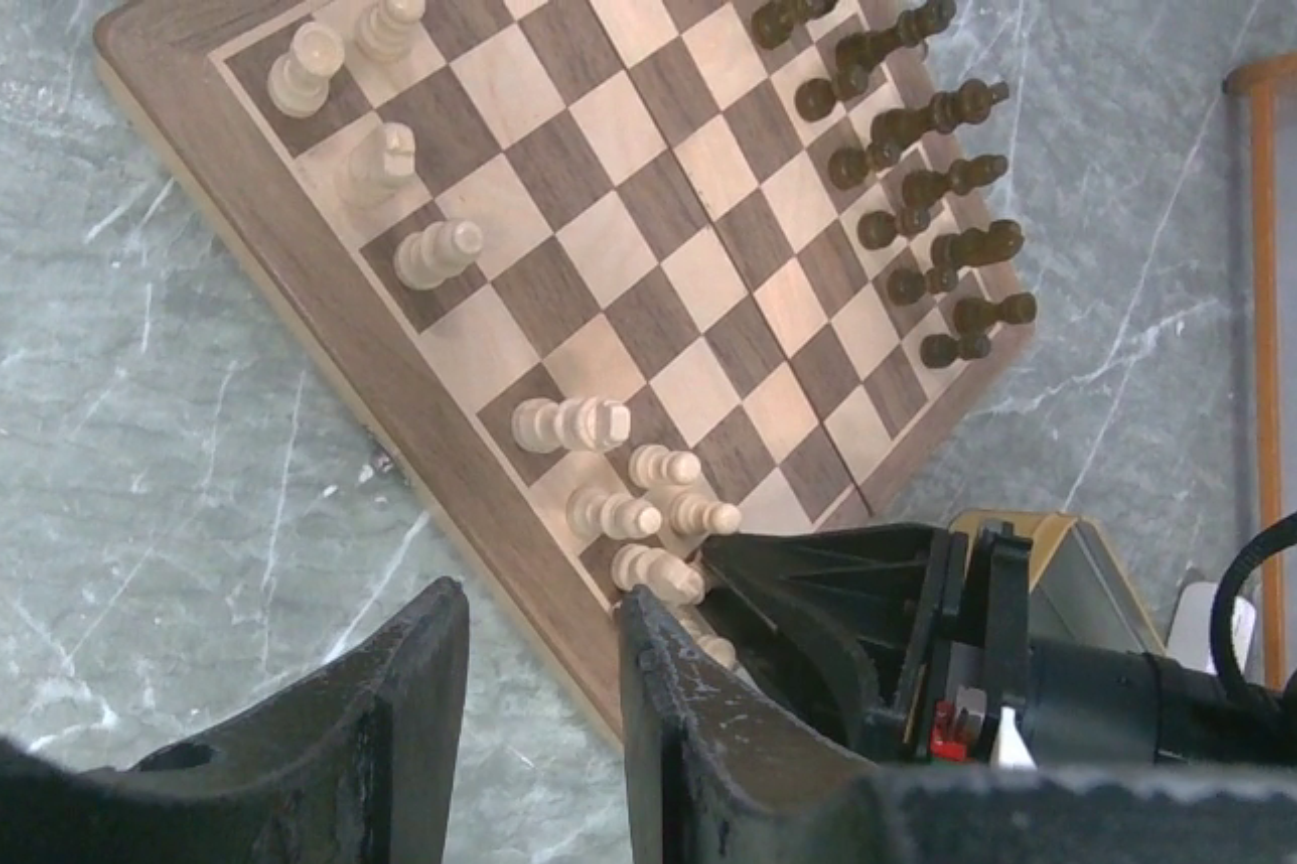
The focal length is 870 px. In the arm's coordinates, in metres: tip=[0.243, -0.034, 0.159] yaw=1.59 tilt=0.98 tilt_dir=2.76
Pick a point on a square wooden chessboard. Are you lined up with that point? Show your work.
Square wooden chessboard: at (671, 286)
Spot straight below the gripper: (323, 535)
Offset right in the image: about 0.117 m
Offset up in the image: about 0.089 m
Image right, in the arm's axes = (cos(yaw), sin(yaw)) = (cos(1.59), sin(1.59)) = (-0.019, 1.000)
Image up, in the arm's axes = (-sin(yaw), cos(yaw)) = (-1.000, -0.019)
Move = offset right * image right + offset up * image up = 0.117 * (-0.019, 1.000) + 0.089 * (-1.000, -0.019) = (-0.091, 0.115) m
New position = tip + move = (0.243, -0.034) + (-0.091, 0.115) = (0.152, 0.081) m
Length of the move = sqrt((-0.091)^2 + 0.115^2) = 0.147 m
Lined up (within 0.02 m)? 0.147 >= 0.02, so no
